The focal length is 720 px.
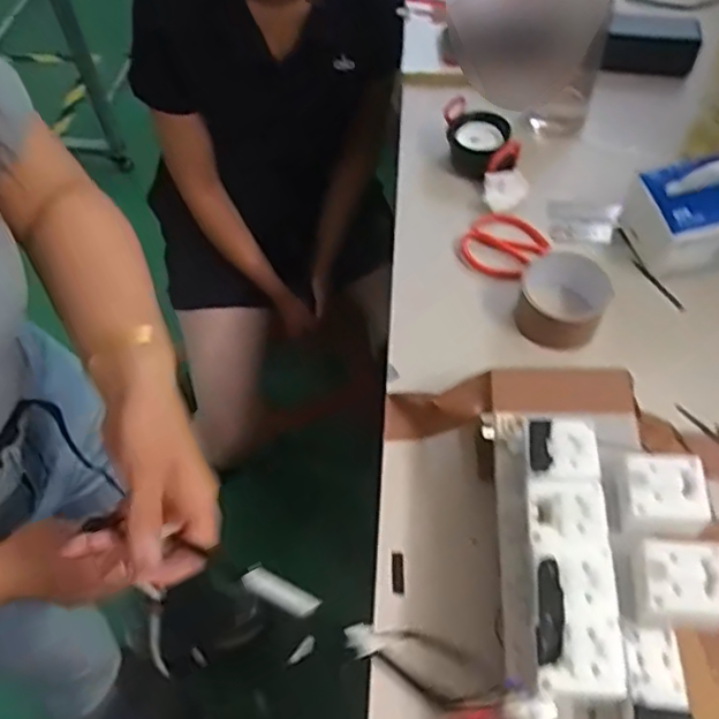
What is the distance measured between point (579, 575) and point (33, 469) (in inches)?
20.41

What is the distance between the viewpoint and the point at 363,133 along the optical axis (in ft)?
3.960

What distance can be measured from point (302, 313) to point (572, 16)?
0.621 metres

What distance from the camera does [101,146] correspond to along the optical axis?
90.75 inches

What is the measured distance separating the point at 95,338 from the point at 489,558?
345mm

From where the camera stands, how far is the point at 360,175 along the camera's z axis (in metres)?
1.243

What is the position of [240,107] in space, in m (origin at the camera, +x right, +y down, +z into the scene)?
(-0.186, -0.392, 1.124)

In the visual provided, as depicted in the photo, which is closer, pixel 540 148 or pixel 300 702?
pixel 540 148

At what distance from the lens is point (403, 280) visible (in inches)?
29.74

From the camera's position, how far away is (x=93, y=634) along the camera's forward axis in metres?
0.882

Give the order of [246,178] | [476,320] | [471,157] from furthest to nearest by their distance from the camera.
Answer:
[246,178] > [471,157] > [476,320]

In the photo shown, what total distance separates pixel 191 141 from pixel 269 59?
0.548 ft

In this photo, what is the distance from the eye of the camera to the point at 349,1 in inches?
41.35

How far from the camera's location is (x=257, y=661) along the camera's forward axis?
1312 millimetres

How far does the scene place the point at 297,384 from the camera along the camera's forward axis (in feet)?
4.506

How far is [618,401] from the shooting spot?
1.929ft

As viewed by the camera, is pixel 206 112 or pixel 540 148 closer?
pixel 540 148

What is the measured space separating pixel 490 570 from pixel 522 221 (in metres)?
0.391

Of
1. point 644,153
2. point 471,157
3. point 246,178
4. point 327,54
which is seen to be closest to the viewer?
point 471,157

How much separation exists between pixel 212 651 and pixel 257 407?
47.5 centimetres

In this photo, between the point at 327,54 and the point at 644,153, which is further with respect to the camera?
the point at 327,54

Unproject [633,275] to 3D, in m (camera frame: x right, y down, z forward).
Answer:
(0.285, -0.087, 0.752)

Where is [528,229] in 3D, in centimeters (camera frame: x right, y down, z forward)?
(18.4, -14.1, 78.6)
